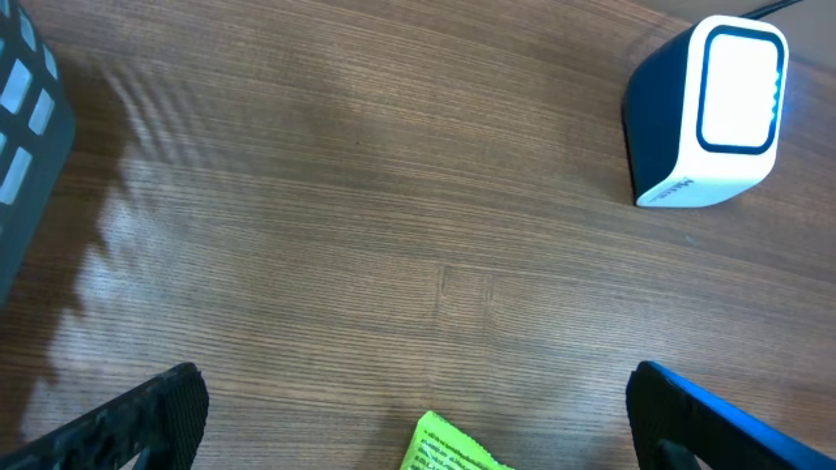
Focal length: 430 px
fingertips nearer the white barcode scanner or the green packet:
the green packet
